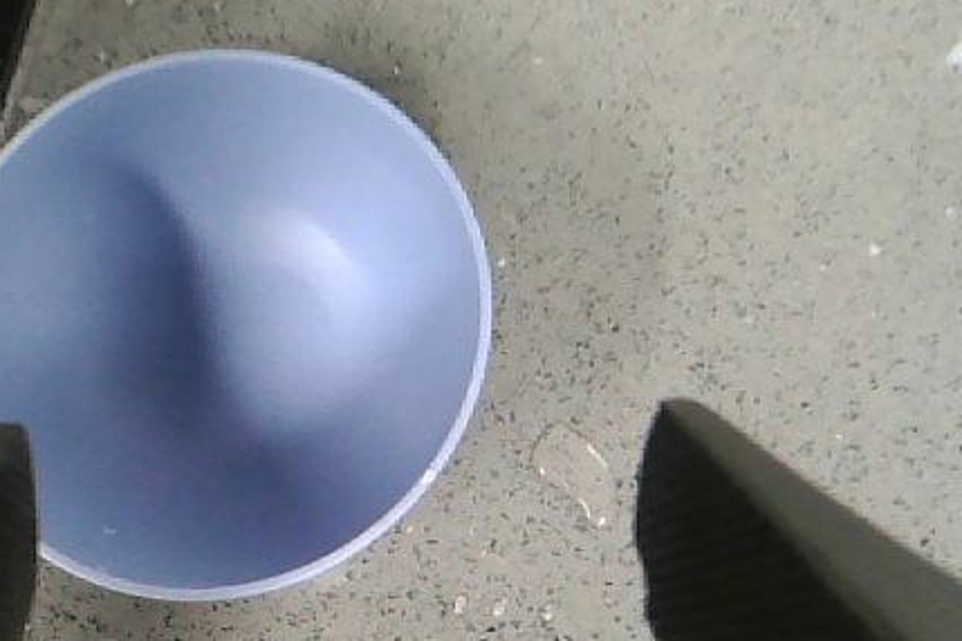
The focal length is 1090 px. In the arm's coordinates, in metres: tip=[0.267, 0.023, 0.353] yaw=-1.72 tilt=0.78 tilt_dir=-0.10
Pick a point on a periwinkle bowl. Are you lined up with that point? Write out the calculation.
Periwinkle bowl: at (211, 321)
Where the gripper would land if lowered vertically: (393, 612)
Gap right in the picture ≈ -0.054 m
Gap up in the picture ≈ 0.088 m
Picture right, in the arm's axes = (cos(yaw), sin(yaw)) = (cos(-1.72), sin(-1.72)) = (-0.149, -0.989)
Picture up, in the arm's axes = (-sin(yaw), cos(yaw)) = (0.989, -0.149)
Move = gap right × picture right + gap up × picture up = -0.054 × (-0.149, -0.989) + 0.088 × (0.989, -0.149) = (0.095, 0.040) m
Goal = tip + move = (0.267, 0.023) + (0.095, 0.040) = (0.362, 0.063) m
Length of the move = √(0.095² + 0.040²) = 0.103 m
Lined up (within 0.02 m)? 0.103 ≥ 0.02, so no
